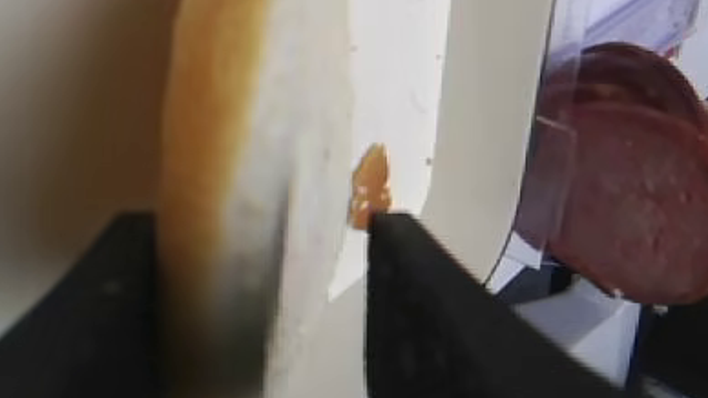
At what distance from the camera does the bun at (249, 167) appear?
=> 10.8 centimetres
How should I move — left/right, up/down — so the gripper aims at the bun at (249, 167)?
=> left: 0.3 centimetres, up: 2.0 centimetres
